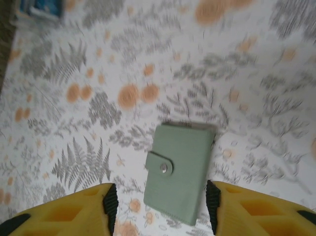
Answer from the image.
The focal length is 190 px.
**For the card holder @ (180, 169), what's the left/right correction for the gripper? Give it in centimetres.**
Right by 2.4 cm

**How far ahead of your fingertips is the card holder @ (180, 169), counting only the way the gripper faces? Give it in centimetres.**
10.6 cm

